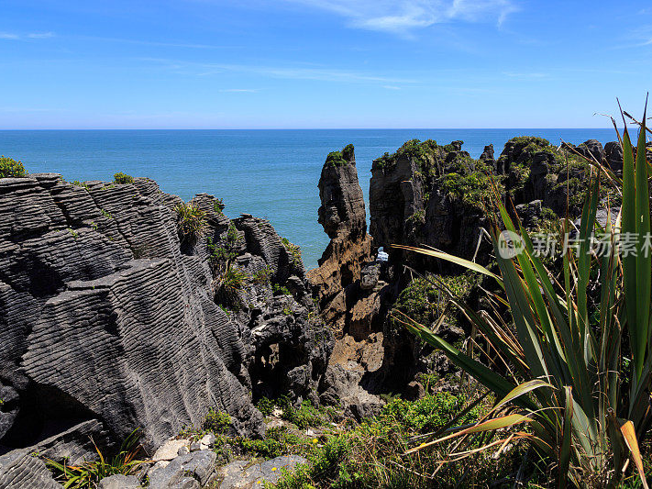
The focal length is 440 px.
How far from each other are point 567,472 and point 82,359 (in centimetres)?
854

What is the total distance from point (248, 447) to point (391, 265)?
55.2ft

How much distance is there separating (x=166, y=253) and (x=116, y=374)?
3101mm

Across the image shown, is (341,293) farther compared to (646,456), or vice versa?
(341,293)

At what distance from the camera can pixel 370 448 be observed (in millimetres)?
4765

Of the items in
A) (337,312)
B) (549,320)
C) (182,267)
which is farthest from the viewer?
(337,312)

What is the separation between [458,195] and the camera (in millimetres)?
19045

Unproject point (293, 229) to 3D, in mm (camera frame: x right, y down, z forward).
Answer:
(-4341, -1996, 60067)

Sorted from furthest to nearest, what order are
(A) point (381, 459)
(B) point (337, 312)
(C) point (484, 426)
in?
(B) point (337, 312), (A) point (381, 459), (C) point (484, 426)

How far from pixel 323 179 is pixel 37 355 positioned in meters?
21.2

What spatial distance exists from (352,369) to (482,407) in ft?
58.2

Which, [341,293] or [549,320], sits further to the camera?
[341,293]

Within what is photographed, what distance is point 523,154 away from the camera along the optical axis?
26.6 m

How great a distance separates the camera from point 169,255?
10876mm

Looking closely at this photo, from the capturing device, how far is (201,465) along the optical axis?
7.93 m

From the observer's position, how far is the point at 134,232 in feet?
33.6

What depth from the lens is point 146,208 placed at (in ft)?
34.7

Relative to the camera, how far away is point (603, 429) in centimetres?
264

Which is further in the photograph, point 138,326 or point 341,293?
point 341,293

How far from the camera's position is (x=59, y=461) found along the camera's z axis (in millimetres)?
8280

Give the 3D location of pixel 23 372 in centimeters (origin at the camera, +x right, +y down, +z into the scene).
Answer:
(-559, 237, 827)

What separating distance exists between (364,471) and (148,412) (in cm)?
627

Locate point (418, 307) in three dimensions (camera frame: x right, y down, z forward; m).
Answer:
(3.34, 2.28, 15.84)
